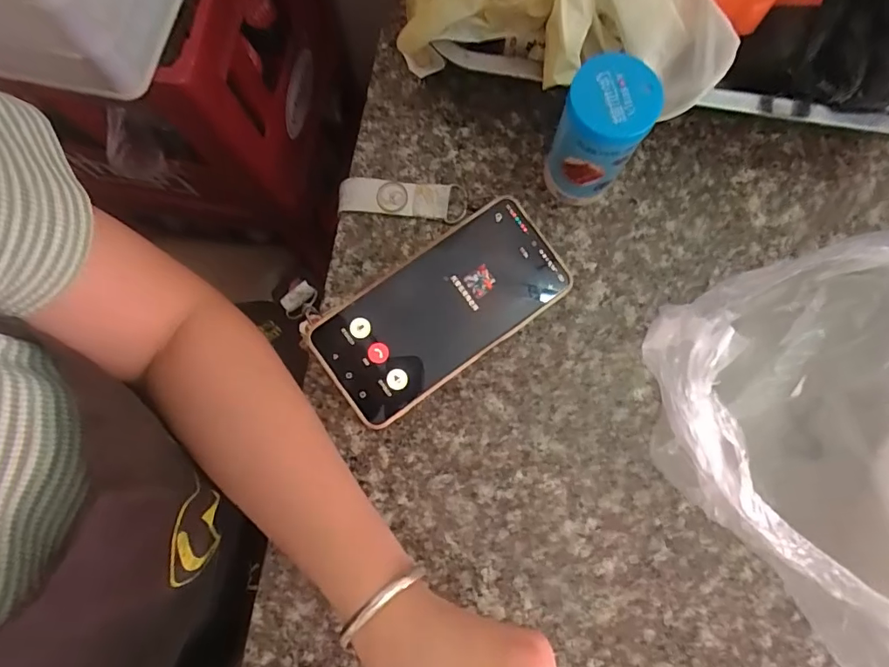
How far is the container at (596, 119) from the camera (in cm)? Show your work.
Edge pixels: (637, 58), (560, 199)
True size ≈ 9.8 cm
Size in pixels = √((637 - 560)² + (199 - 58)²) = 161 px
Focal length ≈ 500 px
Distance = focal length · true size / size in pixels = 500 · 9.8 / 161 = 30.4 cm
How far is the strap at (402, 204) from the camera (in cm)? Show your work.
Edge pixels: (338, 196), (467, 205)
True size ≈ 9.0 cm
Size in pixels = √((467 - 338)² + (205 - 196)²) = 129 px
Distance = focal length · true size / size in pixels = 500 · 9.0 / 129 = 34.9 cm
